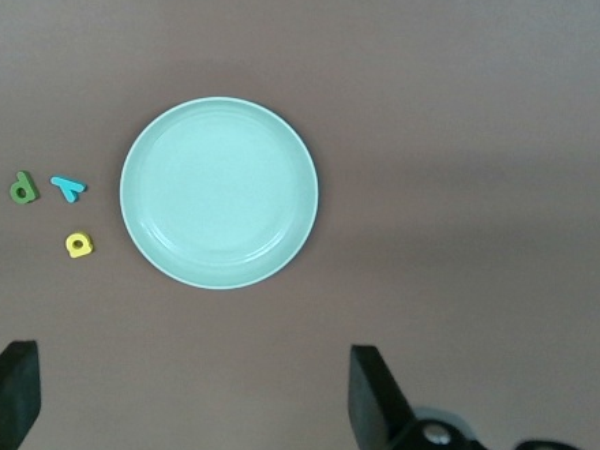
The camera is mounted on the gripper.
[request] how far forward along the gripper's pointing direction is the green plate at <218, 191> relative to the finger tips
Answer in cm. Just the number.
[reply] 38.7
